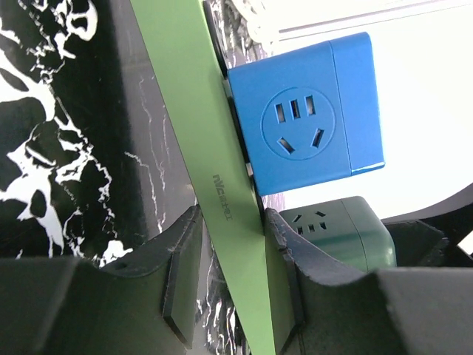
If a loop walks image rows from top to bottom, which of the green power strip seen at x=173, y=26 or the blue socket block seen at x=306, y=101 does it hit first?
the green power strip
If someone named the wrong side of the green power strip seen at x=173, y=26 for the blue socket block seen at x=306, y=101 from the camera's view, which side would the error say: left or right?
left
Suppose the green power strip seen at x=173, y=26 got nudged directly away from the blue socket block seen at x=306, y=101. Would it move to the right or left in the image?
left
